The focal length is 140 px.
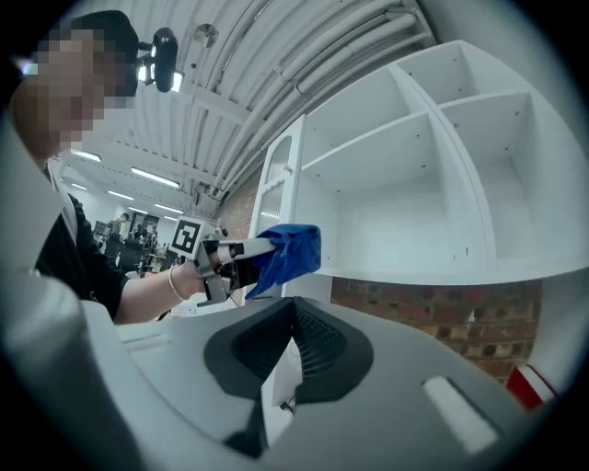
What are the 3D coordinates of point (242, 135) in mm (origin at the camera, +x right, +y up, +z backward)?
(-583, 1063, -1309)

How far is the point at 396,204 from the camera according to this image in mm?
413

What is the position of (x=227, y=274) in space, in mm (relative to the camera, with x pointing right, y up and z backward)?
(-121, -76, -229)

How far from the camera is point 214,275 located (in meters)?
0.20

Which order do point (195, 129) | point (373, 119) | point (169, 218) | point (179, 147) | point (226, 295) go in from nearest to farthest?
point (226, 295), point (373, 119), point (195, 129), point (179, 147), point (169, 218)

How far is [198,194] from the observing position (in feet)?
10.42

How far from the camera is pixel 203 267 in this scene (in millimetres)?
194

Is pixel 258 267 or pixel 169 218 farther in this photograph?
pixel 169 218

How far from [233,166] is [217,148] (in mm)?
578

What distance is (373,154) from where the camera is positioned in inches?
12.76

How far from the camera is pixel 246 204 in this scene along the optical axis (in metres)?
1.84

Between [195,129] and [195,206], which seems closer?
[195,129]

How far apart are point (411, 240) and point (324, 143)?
541mm

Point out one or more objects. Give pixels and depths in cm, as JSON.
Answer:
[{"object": "cloth", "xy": [287, 255], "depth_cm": 21.5}]

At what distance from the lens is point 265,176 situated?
64.9 centimetres

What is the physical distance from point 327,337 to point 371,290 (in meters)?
0.50

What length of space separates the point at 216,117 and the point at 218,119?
1.41 inches

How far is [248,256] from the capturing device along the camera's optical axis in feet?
0.72
